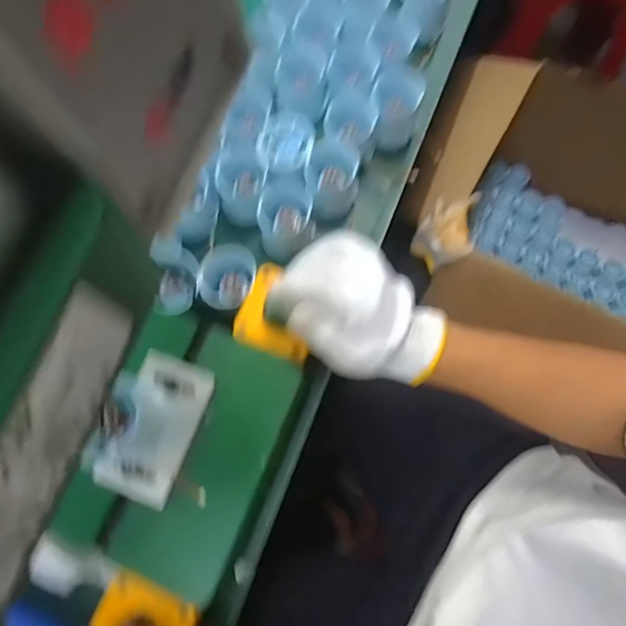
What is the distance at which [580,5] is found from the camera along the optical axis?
4.865 ft

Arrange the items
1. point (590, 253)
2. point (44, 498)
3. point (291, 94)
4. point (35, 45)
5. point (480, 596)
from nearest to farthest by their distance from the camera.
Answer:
point (35, 45), point (44, 498), point (480, 596), point (291, 94), point (590, 253)

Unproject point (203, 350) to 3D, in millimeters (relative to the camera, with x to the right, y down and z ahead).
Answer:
(-92, 31, 388)

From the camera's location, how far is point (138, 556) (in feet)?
1.148

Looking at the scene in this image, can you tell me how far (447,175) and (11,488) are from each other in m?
0.858

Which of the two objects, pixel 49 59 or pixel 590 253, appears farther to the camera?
pixel 590 253

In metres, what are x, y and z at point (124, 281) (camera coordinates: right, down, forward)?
(-0.051, -0.008, 0.127)

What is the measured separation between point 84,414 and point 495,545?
417mm

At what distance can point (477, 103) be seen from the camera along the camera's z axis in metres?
0.911

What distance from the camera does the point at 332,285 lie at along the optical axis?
0.344 metres

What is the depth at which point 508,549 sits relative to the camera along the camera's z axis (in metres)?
0.406

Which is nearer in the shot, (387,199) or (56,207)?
(56,207)

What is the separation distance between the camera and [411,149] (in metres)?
0.513

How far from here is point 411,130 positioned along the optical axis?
50.7 cm

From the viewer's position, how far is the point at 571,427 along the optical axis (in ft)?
1.338

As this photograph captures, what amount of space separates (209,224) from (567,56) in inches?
67.76

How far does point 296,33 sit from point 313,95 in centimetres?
8.0

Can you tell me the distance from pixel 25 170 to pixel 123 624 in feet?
1.156

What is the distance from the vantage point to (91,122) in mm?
106

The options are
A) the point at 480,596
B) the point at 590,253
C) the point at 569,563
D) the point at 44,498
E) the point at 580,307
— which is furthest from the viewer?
the point at 590,253

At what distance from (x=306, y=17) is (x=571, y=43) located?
60.28 inches

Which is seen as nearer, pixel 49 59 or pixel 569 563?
pixel 49 59

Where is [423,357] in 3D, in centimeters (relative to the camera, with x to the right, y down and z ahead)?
(9.5, 3.8, 39.7)
